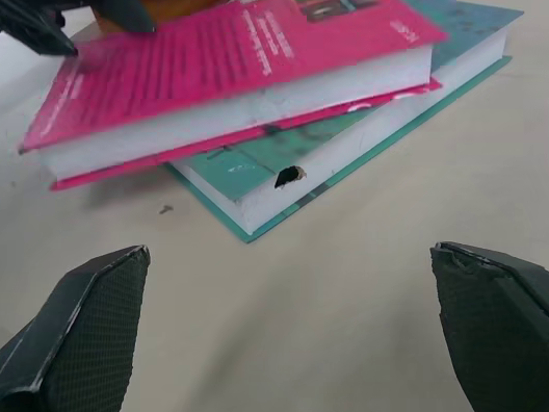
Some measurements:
Q1. Between the spot at <110, 212> and the spot at <334, 286>, what's closest to the camera?
A1. The spot at <334, 286>.

Q2. Depth of the spot at <308, 333> from the viewer?
A2. ~0.161 metres.

Q3. Give me the range from the camera to the books located at <236, 79>.
A3. ~0.221 metres.

Q4. What's the distance to the spot at <200, 222> from the camera position?
A4. ~0.227 metres.

Q5. What's the camera depth reading for the spot at <250, 372>?
A5. ~0.154 metres.

Q6. Range to the spot at <514, 342>?
A6. ~0.069 metres.

Q7. Please report the distance between the lens and the spot at <310, 285>.
A7. ~0.179 metres.

